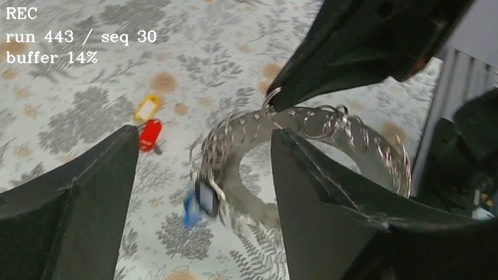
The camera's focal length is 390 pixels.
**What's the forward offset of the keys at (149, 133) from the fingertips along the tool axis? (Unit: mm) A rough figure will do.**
197 mm

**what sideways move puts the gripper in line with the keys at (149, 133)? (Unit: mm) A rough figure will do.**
left 77 mm

